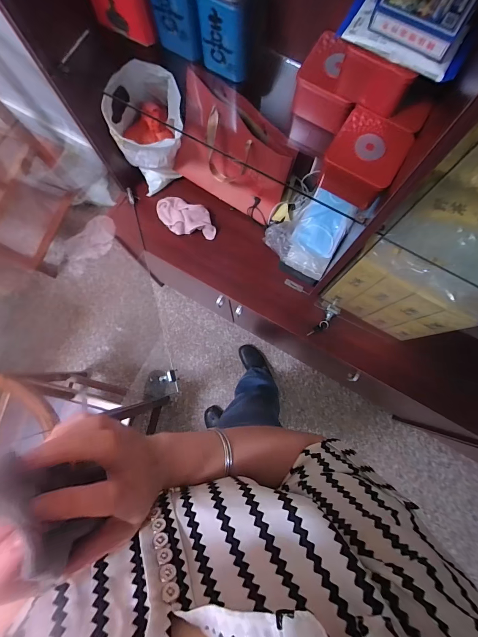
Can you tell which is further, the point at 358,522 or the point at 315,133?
the point at 315,133

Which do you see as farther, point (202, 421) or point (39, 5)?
point (202, 421)

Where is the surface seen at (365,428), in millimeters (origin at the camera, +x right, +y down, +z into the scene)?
(496, 432, 1198)

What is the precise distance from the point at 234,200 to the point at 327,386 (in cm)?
84.9

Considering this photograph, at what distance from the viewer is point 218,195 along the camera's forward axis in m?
0.807

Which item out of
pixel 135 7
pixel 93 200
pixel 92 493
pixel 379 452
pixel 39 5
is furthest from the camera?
pixel 379 452

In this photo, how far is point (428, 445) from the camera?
3.775ft

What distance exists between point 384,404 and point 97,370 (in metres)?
1.138

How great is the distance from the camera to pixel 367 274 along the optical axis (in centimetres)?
55.4

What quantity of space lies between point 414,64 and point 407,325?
17.04 inches

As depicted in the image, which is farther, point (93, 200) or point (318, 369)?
point (318, 369)

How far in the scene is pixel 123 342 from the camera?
134.3cm

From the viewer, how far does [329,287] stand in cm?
66.2

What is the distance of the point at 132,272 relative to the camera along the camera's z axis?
1.460m

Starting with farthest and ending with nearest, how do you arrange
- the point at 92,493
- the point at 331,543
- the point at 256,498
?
the point at 256,498, the point at 331,543, the point at 92,493

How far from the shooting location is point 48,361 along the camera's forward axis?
4.480 feet

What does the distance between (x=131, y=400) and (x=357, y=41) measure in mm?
1276

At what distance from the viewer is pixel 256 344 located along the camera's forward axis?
51.76 inches

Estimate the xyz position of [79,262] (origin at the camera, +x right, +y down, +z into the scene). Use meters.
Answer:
(-0.717, -0.253, 1.370)

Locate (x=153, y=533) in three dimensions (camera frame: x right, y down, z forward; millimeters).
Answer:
(-68, 173, 245)

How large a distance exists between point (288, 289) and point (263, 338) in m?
0.629

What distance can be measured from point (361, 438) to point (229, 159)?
1.113 m

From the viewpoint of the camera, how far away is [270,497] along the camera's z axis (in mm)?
256
